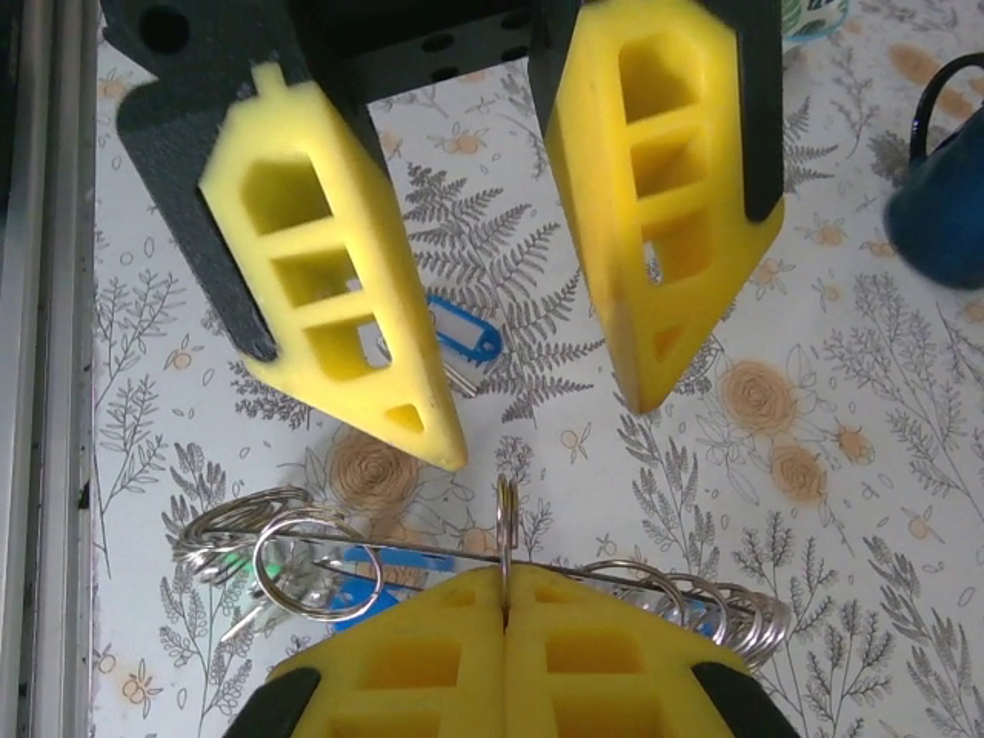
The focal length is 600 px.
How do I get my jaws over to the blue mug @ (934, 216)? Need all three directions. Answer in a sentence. Along the gripper's own axes, the blue mug @ (934, 216) is offset from the fingertips by 248 mm right, 8 mm up and 268 mm forward.
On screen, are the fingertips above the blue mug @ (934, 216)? No.
